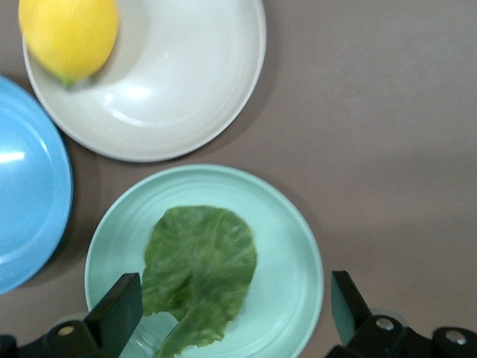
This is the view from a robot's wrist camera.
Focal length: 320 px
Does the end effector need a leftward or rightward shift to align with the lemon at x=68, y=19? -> Easy: left.
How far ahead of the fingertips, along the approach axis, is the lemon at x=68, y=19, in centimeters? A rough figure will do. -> Still 8 cm.
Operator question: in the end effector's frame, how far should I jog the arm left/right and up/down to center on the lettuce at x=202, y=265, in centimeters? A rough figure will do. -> To line the gripper up with the lettuce at x=202, y=265 in its own frame, it should move 3 cm to the left and 4 cm down.
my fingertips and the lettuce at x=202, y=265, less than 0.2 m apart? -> yep
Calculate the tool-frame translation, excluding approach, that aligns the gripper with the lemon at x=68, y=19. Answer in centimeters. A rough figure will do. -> Aligning the claw with the lemon at x=68, y=19 in the gripper's frame takes 12 cm to the left and 15 cm up.
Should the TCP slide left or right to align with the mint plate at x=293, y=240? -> Right, I think.
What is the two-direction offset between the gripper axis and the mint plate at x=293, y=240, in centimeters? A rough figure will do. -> It's 4 cm to the right and 2 cm down in the gripper's frame.
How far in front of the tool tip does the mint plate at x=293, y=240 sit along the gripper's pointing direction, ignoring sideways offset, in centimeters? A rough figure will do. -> 10 cm.
